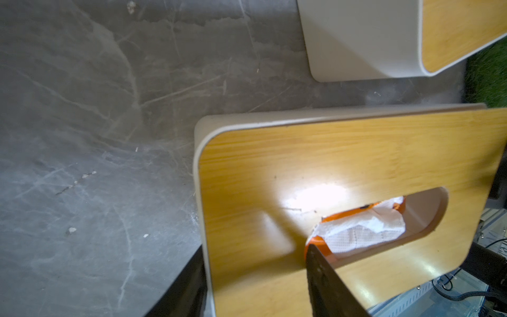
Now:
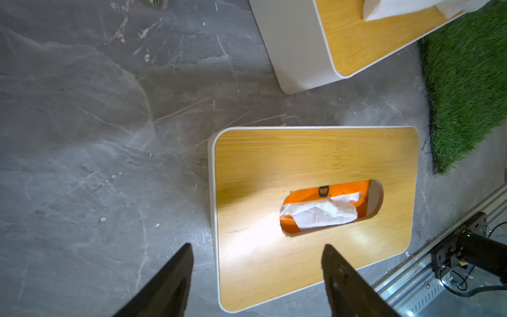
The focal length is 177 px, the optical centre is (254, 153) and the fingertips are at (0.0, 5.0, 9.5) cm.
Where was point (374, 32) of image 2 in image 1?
[479, 8]
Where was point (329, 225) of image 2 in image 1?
[372, 247]
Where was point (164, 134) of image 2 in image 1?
[155, 122]
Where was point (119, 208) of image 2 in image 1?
[94, 216]
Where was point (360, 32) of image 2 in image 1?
[464, 5]
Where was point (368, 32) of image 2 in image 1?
[473, 6]
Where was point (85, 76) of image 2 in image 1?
[30, 25]
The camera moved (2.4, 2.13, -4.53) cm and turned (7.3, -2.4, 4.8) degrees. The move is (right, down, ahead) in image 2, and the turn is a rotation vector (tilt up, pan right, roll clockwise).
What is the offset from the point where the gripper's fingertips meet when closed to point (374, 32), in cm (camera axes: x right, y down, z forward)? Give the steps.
Match in image 1: (479, 8)
Lens distortion: small
With the camera's turn undone = (479, 8) rotated by (-7.3, 2.4, -4.8) degrees = (464, 19)
Shift in x = 464 - 374 = 90 px
Pixels from centre = 464 - 254 = 210 px
Depth = (focal length * move right - pixels from centre * move ahead) / shift = (177 * 2.4 - 210 * (-4.53)) / 90 = (424.8 - (-951.3)) / 90 = 1376.1 / 90 = 15.3 cm
Right of the camera ≈ 10.3 cm
Down from the camera ≈ -9.8 cm
From the fingertips = (right, down, depth) - fingertips = (10.3, -9.8, 15.3) - (0.0, 5.0, 9.5) = (10.3, -14.8, 5.8) cm
Between the fingers? no
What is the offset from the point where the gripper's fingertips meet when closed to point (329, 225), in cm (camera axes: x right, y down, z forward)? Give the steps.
Match in image 1: (372, 247)
Lens distortion: small
With the camera's turn undone = (372, 247) rotated by (-7.3, 2.4, -4.8) degrees = (402, 270)
Shift in x = 402 - 329 = 73 px
Pixels from centre = 402 - 254 = 148 px
Depth = (focal length * move right - pixels from centre * move ahead) / shift = (177 * 2.4 - 148 * (-4.53)) / 73 = (424.8 - (-670.44)) / 73 = 1095.24 / 73 = 15.0 cm
Right of the camera ≈ 6.4 cm
Down from the camera ≈ 5.8 cm
From the fingertips = (right, down, depth) - fingertips = (6.4, 5.8, 15.0) - (0.0, 5.0, 9.5) = (6.4, 0.8, 5.5) cm
Between the fingers? no
